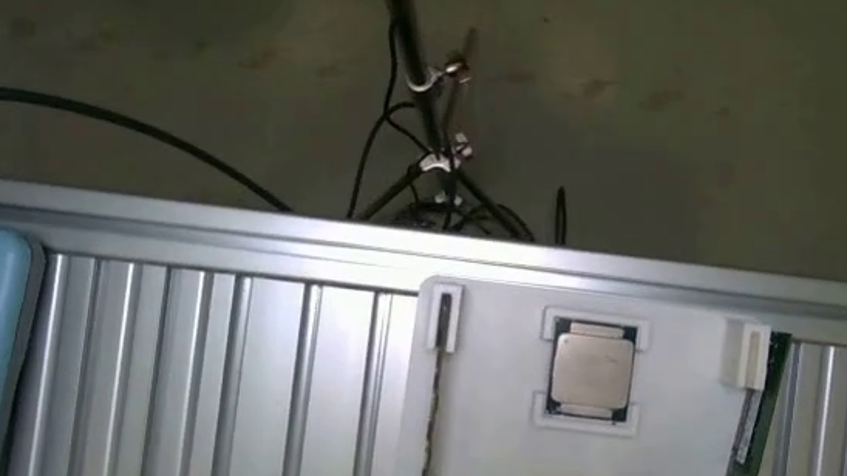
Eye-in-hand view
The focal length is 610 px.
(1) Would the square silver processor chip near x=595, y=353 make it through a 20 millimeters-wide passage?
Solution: No
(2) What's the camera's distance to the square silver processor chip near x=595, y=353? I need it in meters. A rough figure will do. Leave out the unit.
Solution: 0.33
